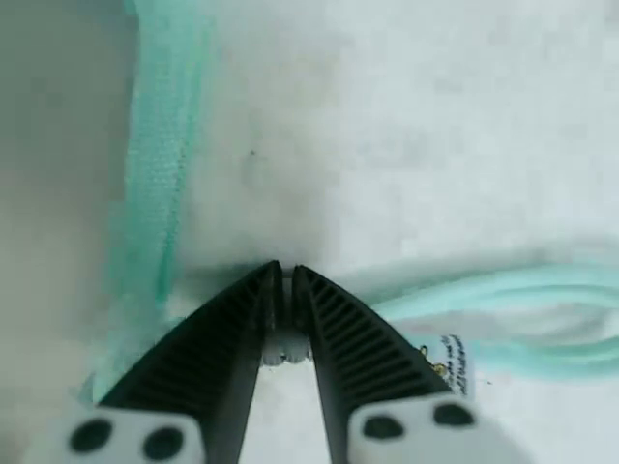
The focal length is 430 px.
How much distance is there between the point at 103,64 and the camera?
4.38 inches

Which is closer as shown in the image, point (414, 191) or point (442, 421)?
point (442, 421)

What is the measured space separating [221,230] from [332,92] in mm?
54

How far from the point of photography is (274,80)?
0.379 feet

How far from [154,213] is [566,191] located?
12.1 cm

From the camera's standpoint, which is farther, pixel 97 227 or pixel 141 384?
pixel 97 227

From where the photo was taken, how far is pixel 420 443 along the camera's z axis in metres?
0.074

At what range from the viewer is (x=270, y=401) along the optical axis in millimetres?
158

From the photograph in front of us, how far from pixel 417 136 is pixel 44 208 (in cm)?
10.8

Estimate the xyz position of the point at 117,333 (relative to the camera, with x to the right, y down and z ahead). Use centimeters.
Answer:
(-6.6, 3.3, 14.4)

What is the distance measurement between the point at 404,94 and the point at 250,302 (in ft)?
0.226

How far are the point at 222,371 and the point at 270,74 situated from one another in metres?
0.075

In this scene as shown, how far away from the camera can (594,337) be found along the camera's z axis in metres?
0.150

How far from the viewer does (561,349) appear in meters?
0.151

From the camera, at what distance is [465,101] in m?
0.117

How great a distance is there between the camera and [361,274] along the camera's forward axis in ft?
0.460

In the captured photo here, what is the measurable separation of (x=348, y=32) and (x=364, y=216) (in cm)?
5.0

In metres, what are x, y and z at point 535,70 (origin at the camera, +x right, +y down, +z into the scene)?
(0.056, -0.042, 0.114)

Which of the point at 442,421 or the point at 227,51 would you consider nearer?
the point at 442,421

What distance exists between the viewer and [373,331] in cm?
10.4

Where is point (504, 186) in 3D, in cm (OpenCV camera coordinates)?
(5.4, -1.3, 12.6)
